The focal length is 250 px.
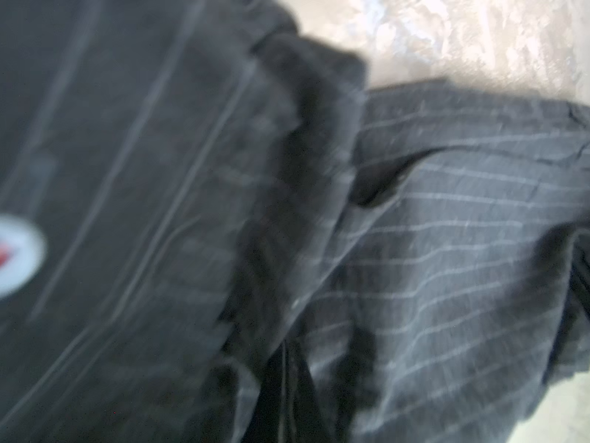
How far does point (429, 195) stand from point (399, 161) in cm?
1.9

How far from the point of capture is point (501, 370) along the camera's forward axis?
0.493 feet

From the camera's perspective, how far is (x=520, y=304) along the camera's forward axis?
0.158 metres

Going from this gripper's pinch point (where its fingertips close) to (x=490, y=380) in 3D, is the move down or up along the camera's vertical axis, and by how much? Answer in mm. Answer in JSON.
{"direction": "down", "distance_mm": 37}

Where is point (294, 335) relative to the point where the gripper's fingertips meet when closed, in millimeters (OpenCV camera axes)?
(3, -1, 16)

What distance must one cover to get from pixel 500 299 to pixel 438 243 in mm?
78

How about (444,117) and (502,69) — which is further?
(502,69)

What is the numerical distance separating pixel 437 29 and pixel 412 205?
88mm

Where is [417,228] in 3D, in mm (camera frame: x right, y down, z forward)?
(52, 3, 106)

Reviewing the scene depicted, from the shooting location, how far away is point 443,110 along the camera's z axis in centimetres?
12.1

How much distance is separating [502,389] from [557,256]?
0.087 meters

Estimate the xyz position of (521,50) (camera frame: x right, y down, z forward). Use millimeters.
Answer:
(143, -100, 157)

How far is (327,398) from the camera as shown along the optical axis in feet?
0.404

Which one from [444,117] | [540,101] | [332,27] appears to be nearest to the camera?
[332,27]

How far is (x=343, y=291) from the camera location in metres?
0.113

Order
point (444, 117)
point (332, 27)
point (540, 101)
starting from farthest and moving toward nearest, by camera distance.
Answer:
1. point (540, 101)
2. point (444, 117)
3. point (332, 27)

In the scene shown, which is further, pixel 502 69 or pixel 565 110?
pixel 565 110

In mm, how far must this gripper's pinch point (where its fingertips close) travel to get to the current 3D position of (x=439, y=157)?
104

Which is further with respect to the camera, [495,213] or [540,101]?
[540,101]

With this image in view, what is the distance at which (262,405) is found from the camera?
65mm

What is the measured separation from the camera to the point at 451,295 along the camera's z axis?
0.429ft

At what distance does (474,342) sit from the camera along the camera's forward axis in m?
0.145

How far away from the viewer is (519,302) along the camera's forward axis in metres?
0.158

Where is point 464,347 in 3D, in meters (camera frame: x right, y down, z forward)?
(0.093, 0.065, 0.141)

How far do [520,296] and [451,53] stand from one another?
0.141m

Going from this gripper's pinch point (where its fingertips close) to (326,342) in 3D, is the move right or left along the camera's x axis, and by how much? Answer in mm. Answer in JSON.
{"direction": "right", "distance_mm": 18}

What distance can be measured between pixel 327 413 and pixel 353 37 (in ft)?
0.530
